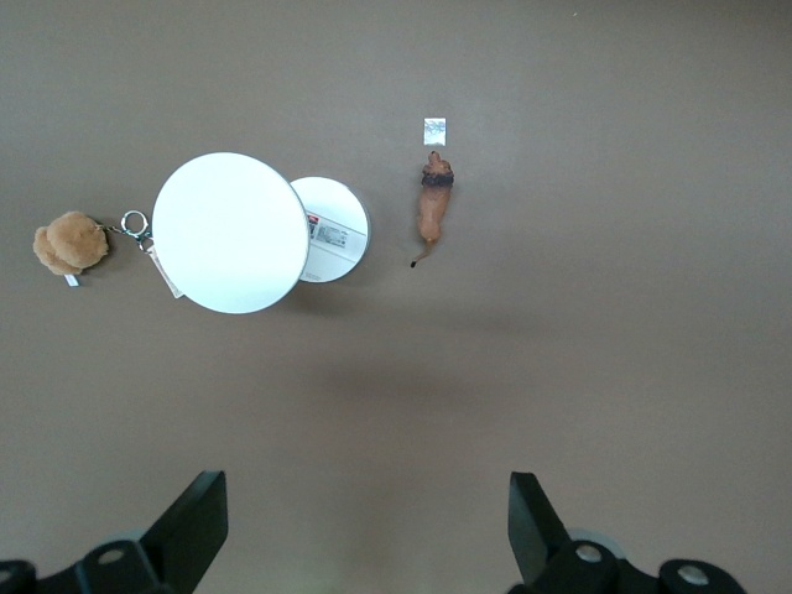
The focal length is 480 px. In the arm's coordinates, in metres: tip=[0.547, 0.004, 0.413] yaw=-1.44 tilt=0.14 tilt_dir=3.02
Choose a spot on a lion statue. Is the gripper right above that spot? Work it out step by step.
Lion statue: pixel (433, 209)
Where the gripper would land: (403, 277)
Error right in the image ~ 0.034 m
Error up in the image ~ 0.080 m
Image right, in the arm's axes = (cos(yaw), sin(yaw)) = (cos(-1.44), sin(-1.44)) = (0.130, -0.991)
Image up, in the arm's axes = (-sin(yaw), cos(yaw)) = (0.991, 0.130)
Move = error right * image right + error up * image up = 0.034 * (0.130, -0.991) + 0.080 * (0.991, 0.130) = (0.084, -0.023) m
Target = tip + move = (0.547, 0.004) + (0.084, -0.023) = (0.631, -0.019) m
Distance to move = sqrt(0.084**2 + (-0.023)**2) = 0.087 m
Lined up (within 0.02 m)? 0.087 >= 0.02, so no
